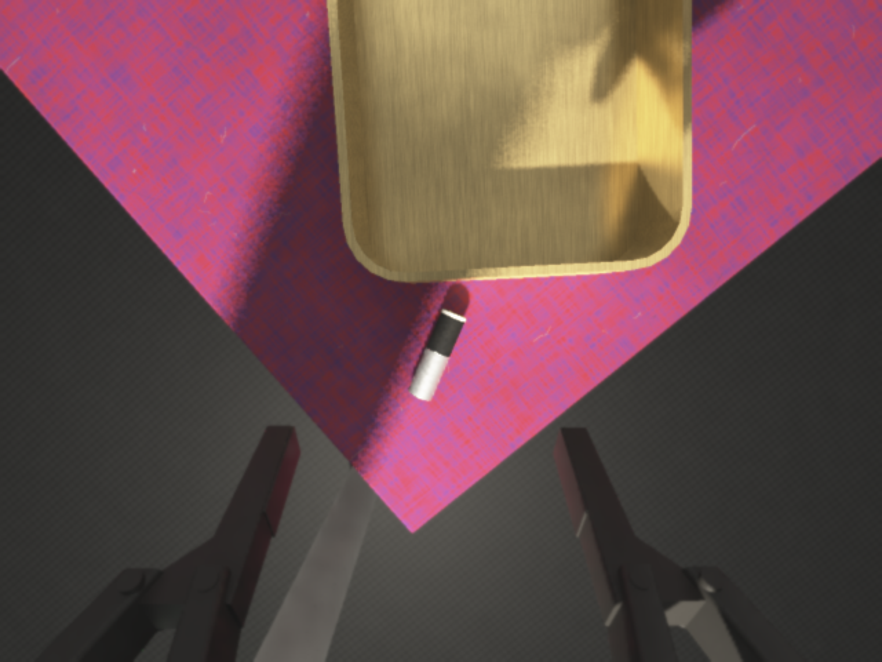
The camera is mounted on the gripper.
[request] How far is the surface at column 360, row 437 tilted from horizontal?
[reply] Around 0 degrees.
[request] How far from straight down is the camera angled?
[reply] Around 5 degrees.
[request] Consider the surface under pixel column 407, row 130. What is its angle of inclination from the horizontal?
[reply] Around 0 degrees.
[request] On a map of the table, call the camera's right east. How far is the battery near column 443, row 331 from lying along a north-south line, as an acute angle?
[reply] Around 23 degrees.
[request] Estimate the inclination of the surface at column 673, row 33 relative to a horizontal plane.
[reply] Around 90 degrees.
